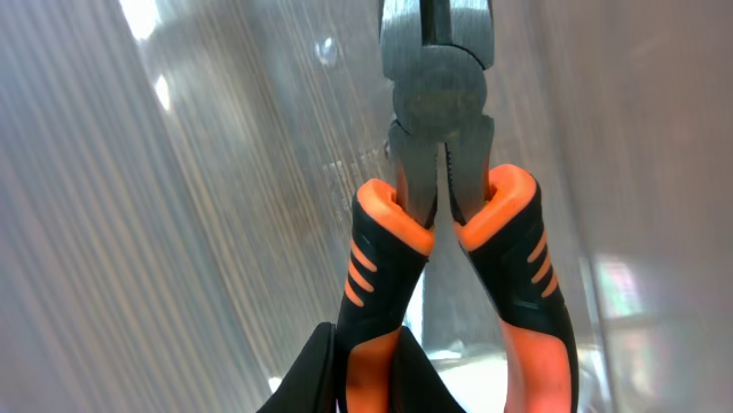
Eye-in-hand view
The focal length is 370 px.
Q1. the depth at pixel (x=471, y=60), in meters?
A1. 0.061 m

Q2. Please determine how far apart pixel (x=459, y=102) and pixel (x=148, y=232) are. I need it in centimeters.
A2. 17.2 cm

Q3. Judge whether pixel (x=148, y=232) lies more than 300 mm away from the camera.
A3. no

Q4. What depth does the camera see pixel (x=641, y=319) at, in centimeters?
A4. 16.2 cm

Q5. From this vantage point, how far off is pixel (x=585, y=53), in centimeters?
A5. 14.2 cm

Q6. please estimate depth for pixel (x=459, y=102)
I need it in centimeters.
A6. 6.2 cm

